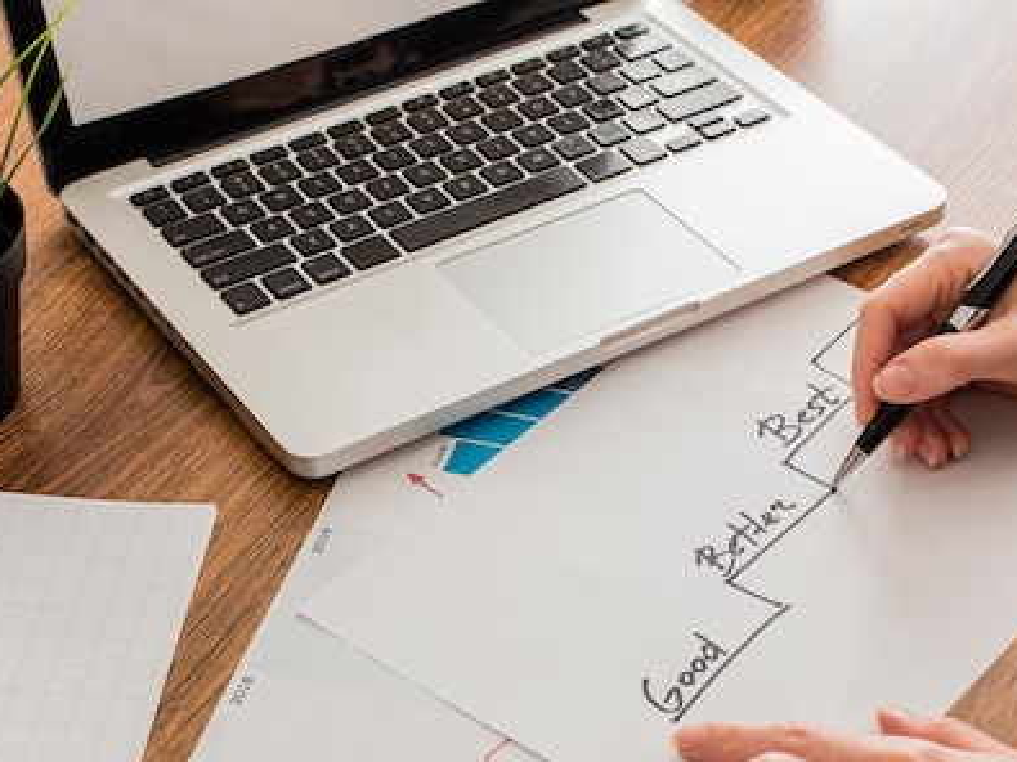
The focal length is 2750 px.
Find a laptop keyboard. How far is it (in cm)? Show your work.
Location: (441, 163)
Opposite edges: (173, 245), (724, 81)
Size in pixels = sqrt((724 - 173)^2 + (245 - 81)^2) = 575 px
Physical size: about 24.4 cm
Distance = focal length * physical size / size in pixels = 2750 * 24.4 / 575 = 116.7 cm
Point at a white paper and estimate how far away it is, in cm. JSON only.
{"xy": [737, 559], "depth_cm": 102.9}
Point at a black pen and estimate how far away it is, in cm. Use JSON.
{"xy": [964, 320], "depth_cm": 108.5}
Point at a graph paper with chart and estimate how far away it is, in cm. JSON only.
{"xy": [433, 755], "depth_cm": 96.5}
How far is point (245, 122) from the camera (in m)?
1.172
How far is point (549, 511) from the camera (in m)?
1.049
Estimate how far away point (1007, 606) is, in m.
1.014
